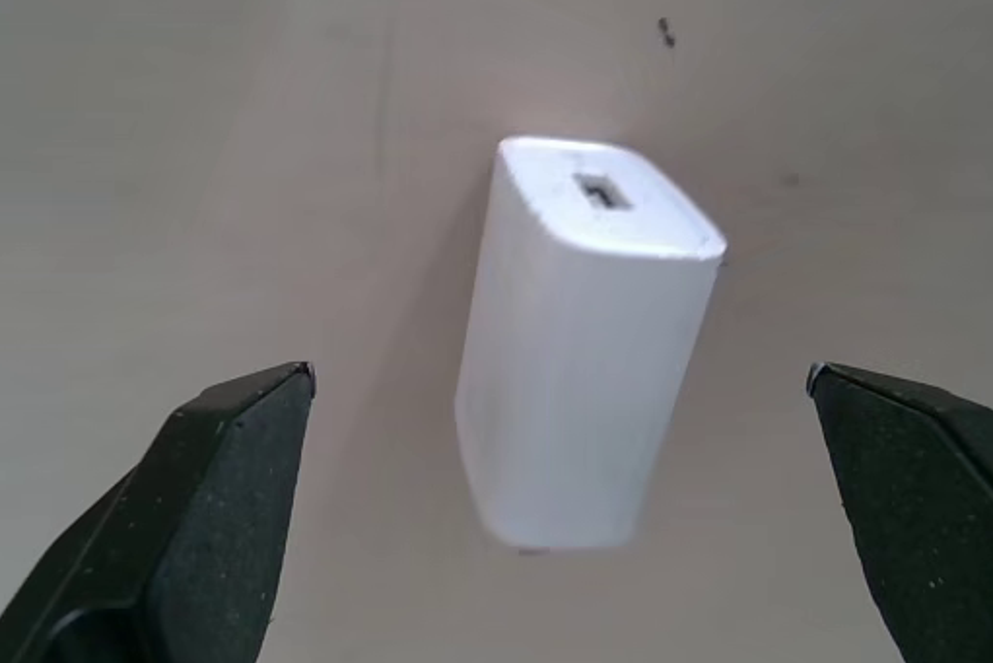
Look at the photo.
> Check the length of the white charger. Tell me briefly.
Probably 63 millimetres.
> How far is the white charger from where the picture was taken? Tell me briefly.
I'd say 94 millimetres.
